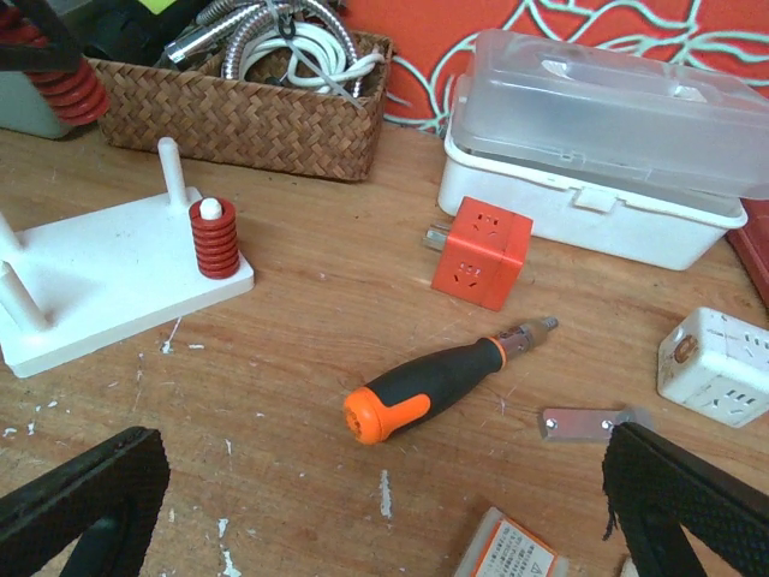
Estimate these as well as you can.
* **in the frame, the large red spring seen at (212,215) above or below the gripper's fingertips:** above
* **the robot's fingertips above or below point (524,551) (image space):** above
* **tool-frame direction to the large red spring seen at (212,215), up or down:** down
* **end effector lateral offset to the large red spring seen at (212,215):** left 11.6 centimetres
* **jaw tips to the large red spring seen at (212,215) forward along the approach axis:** 22.1 centimetres
